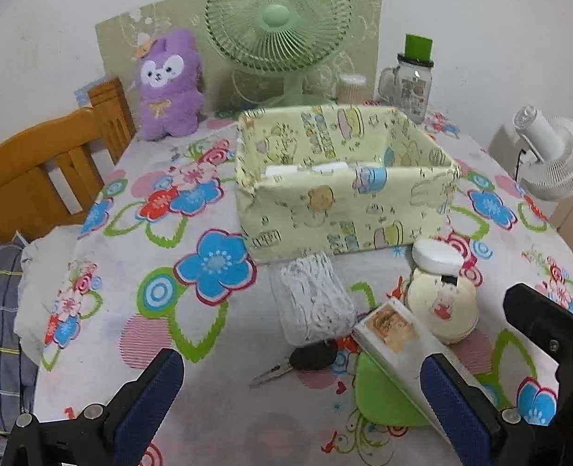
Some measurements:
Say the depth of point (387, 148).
Approximately 13.8 inches.
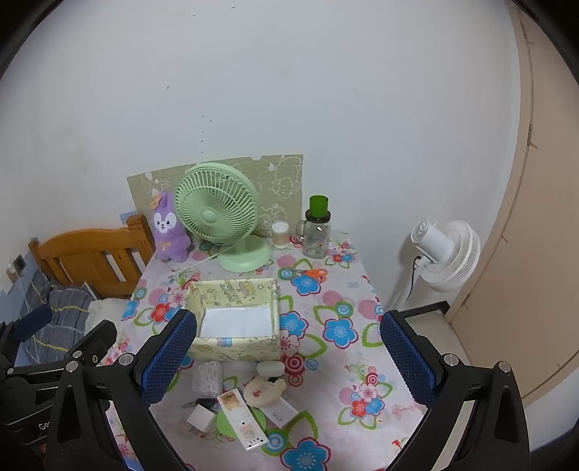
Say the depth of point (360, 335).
Approximately 18.1 inches.
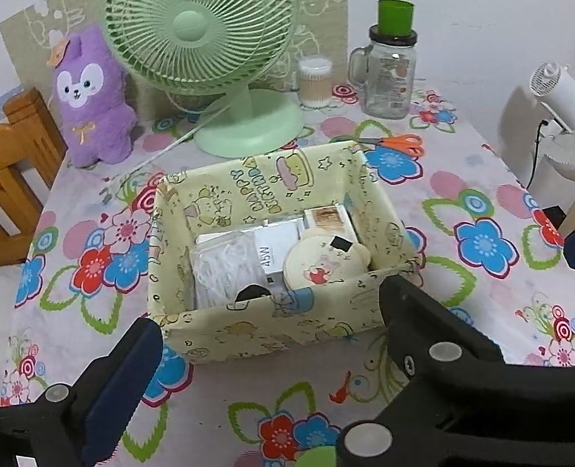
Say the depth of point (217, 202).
Approximately 13.4 inches.
